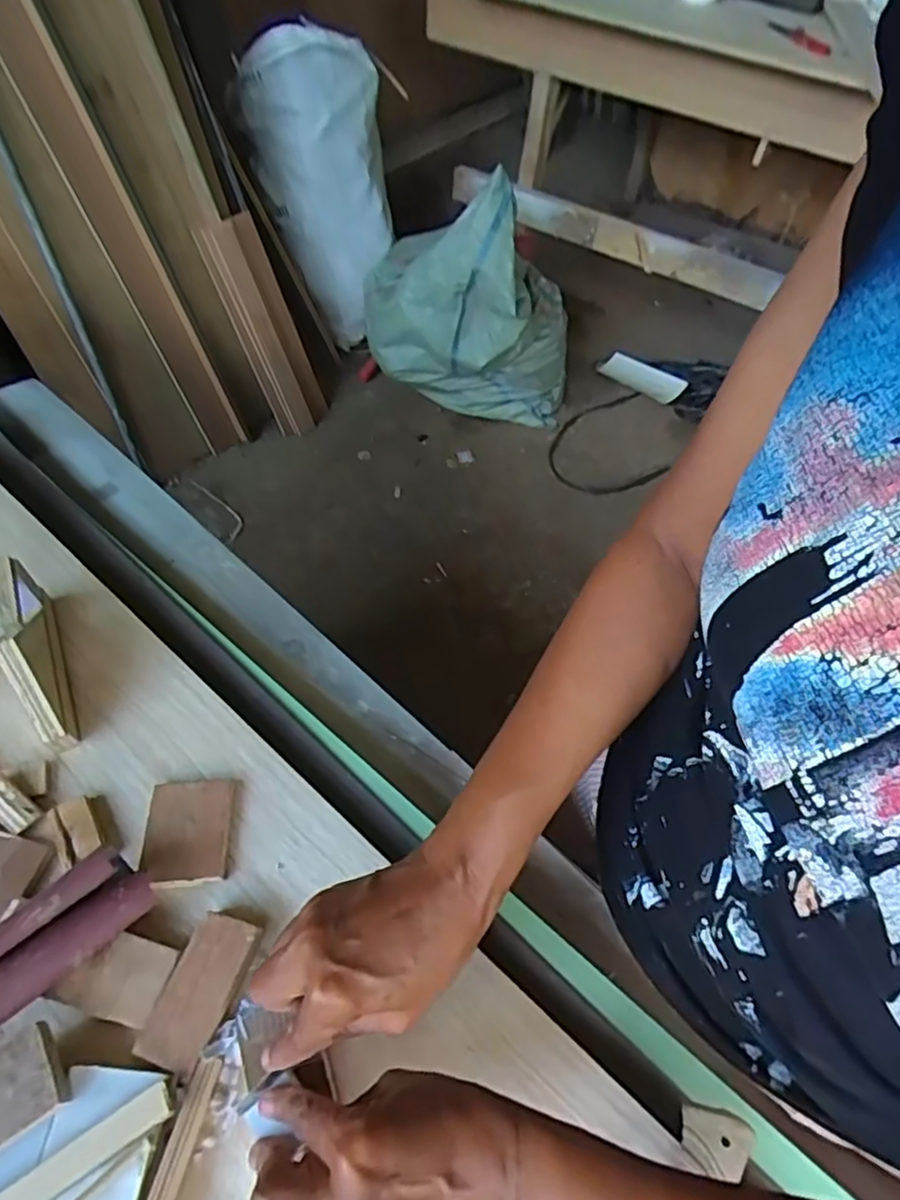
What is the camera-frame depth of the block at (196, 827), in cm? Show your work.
Edge pixels: (189, 780), (189, 886)
True span parallel to the image plane ≈ 6.8 cm
Span in the image = 886 - 780 = 106 px
Focal length ≈ 640 px
Distance from the camera = focal length * true span / span in the image = 640 * 6.8 / 106 = 41.1 cm
